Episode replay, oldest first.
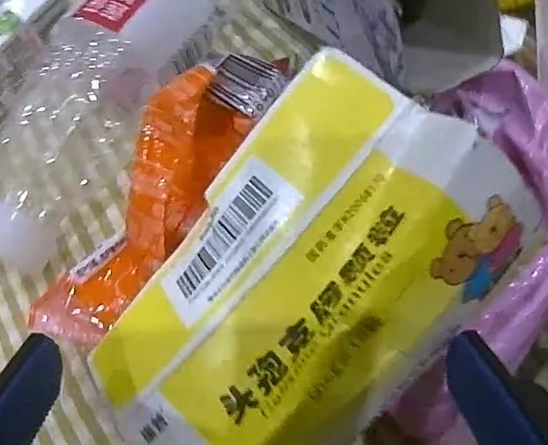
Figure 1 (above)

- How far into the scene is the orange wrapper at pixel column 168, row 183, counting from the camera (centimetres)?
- 14.0 centimeters
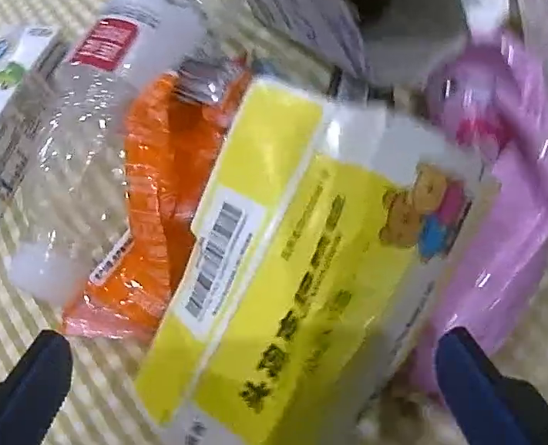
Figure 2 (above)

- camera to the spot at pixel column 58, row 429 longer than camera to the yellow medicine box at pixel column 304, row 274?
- yep
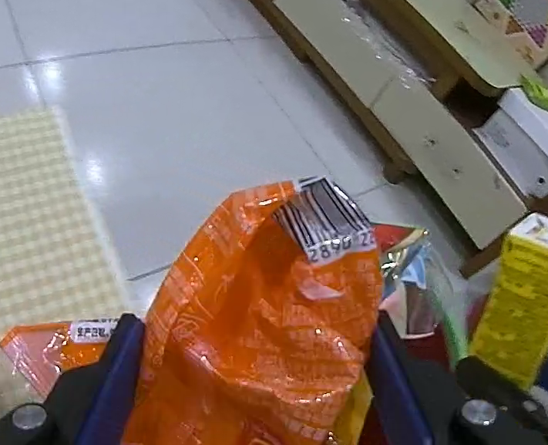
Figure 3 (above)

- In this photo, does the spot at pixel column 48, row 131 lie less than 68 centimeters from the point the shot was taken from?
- yep
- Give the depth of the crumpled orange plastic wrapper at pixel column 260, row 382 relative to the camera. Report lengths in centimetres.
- 10.0 centimeters
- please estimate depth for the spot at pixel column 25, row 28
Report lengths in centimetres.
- 101.7 centimeters
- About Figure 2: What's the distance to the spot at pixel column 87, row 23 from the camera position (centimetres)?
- 27.4 centimeters
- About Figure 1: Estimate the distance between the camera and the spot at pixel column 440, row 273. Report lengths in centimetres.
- 10.4 centimeters
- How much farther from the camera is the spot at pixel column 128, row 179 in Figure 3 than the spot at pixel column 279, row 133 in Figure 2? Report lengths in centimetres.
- 78.2 centimeters
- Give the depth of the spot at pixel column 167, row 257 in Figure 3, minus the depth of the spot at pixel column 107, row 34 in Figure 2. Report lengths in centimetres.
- 67.5 centimeters
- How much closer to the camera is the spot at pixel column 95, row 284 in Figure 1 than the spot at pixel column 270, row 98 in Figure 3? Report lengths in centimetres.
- 109.3 centimeters
